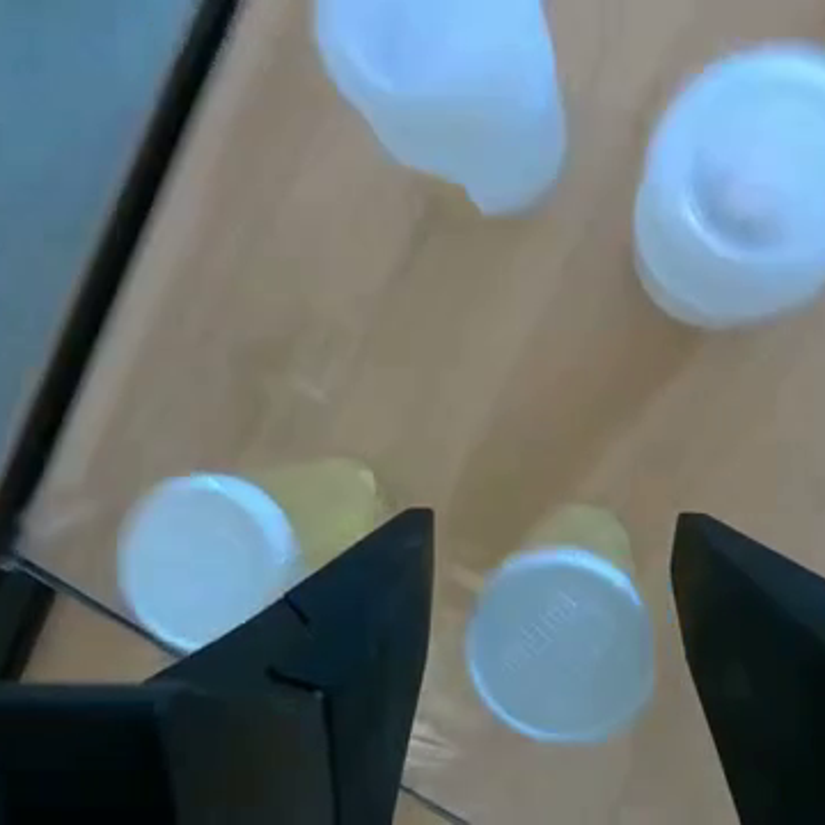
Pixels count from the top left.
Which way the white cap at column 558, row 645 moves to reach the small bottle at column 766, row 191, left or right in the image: right.
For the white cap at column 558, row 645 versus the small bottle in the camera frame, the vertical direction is down.
